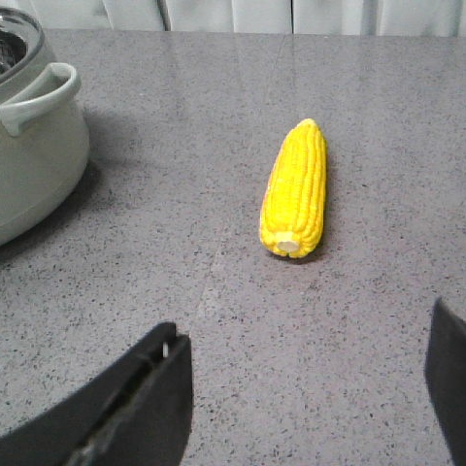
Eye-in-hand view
If the image were flipped top to bottom before planning, on which side, right or left, would the pot at (38, 126) appear?
Answer: left
In photo terms, if a rope tied to the pot at (38, 126) is pulled rightwards, does the pot at (38, 126) move away from the centre or toward the centre?
Answer: toward the centre
